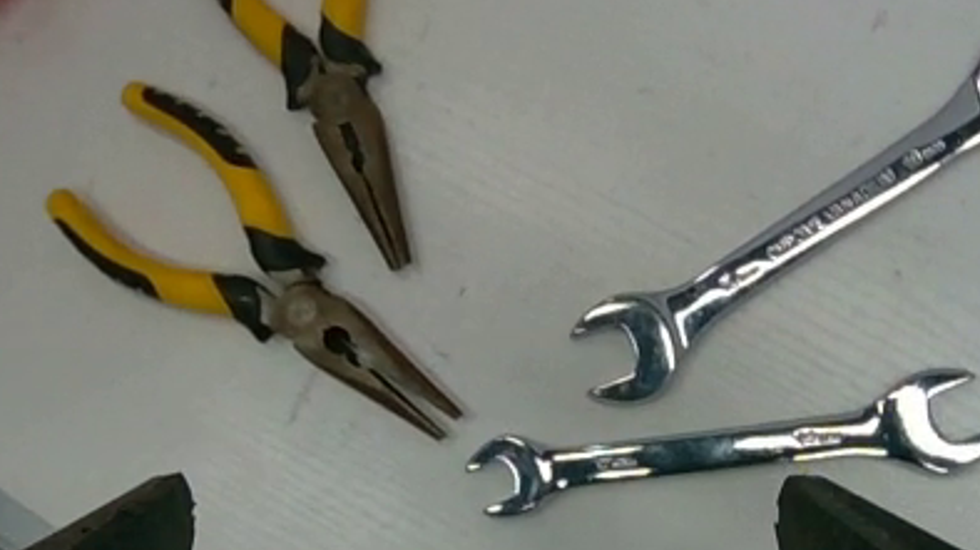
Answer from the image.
If the camera were level and pointing due south, would the bigger wrench near (841, 200) be toward the east or west? west
If the bigger wrench near (841, 200) slid sideways at a constant speed, which way, right or left, would get it out of the photo later? left
